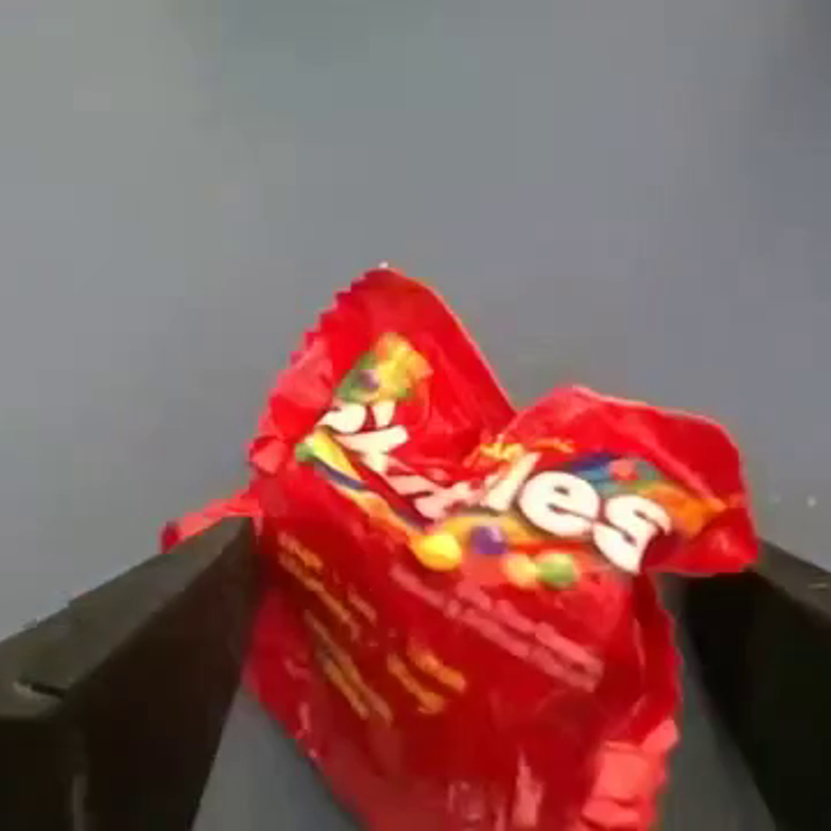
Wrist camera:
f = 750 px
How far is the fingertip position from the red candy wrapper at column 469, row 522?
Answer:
Distance is 2.3 cm.
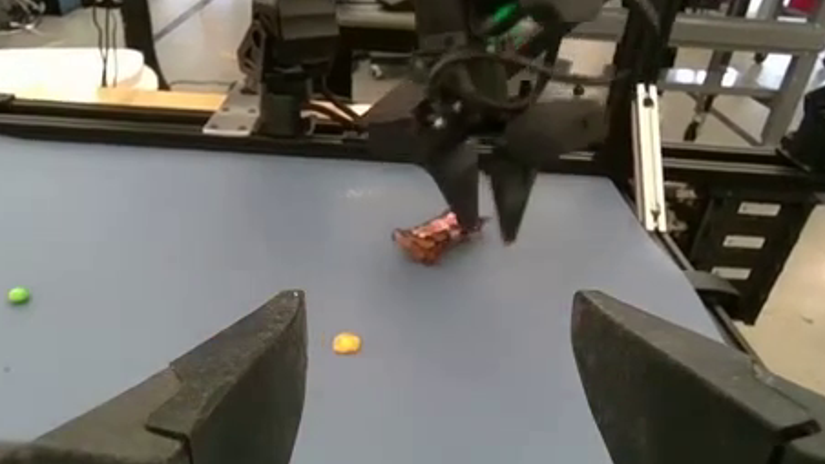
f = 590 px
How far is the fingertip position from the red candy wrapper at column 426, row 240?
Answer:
Distance is 36.7 cm.
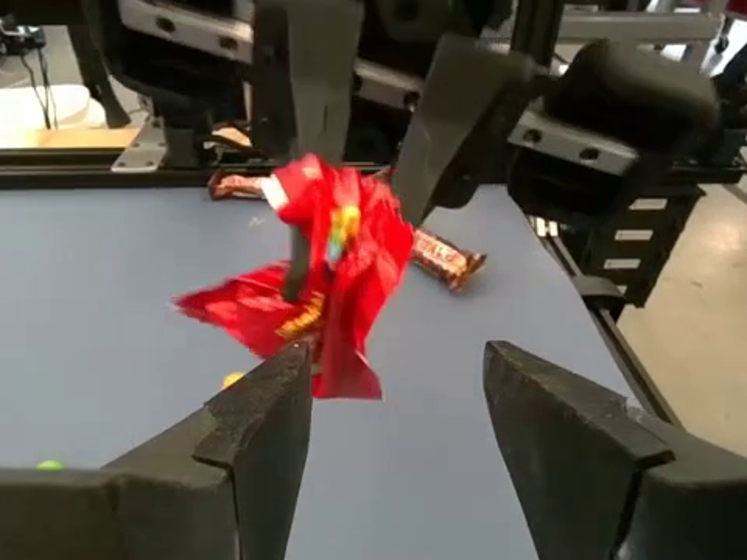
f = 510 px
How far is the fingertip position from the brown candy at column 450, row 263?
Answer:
Distance is 31.9 cm.
